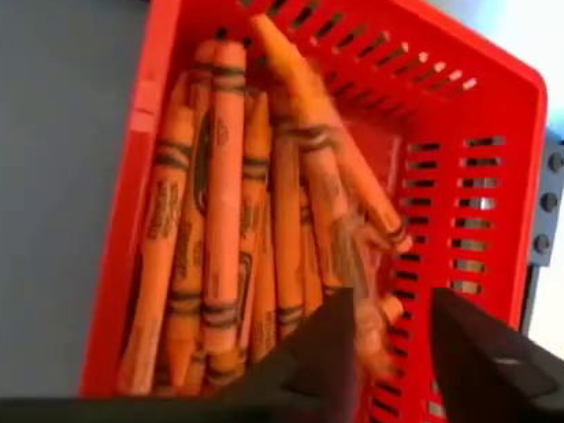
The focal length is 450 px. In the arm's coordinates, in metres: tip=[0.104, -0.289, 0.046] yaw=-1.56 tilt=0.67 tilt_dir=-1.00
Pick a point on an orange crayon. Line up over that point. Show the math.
Orange crayon: at (263, 307)
Spot straight below the gripper: (321, 293)
Gap right in the picture ≈ -0.019 m
Gap up in the picture ≈ -0.003 m
Picture right, in the arm's axes = (cos(yaw), sin(yaw)) = (cos(-1.56), sin(-1.56)) = (0.011, -1.000)
Picture up, in the arm's axes = (-sin(yaw), cos(yaw)) = (1.000, 0.011)
Move = gap right × picture right + gap up × picture up = -0.019 × (0.011, -1.000) + (-0.003) × (1.000, 0.011) = (-0.003, 0.019) m
Target = tip + move = (0.104, -0.289) + (-0.003, 0.019) = (0.101, -0.270) m
Distance to move = √((-0.003)² + 0.019²) = 0.019 m
Lined up before the move (within 0.02 m)? 0.019 < 0.02, so yes
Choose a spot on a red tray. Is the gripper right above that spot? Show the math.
Red tray: at (422, 80)
Spot straight below the gripper: (321, 293)
Gap right in the picture ≈ 0.027 m
Gap up in the picture ≈ 0.066 m
Picture right, in the arm's axes = (cos(yaw), sin(yaw)) = (cos(-1.56), sin(-1.56)) = (0.011, -1.000)
Picture up, in the arm's axes = (-sin(yaw), cos(yaw)) = (1.000, 0.011)
Move = gap right × picture right + gap up × picture up = 0.027 × (0.011, -1.000) + 0.066 × (1.000, 0.011) = (0.066, -0.026) m
Target = tip + move = (0.104, -0.289) + (0.066, -0.026) = (0.170, -0.315) m
Distance to move = √(0.066² + (-0.026)²) = 0.071 m
Lined up (within 0.02 m)? 0.071 ≥ 0.02, so no
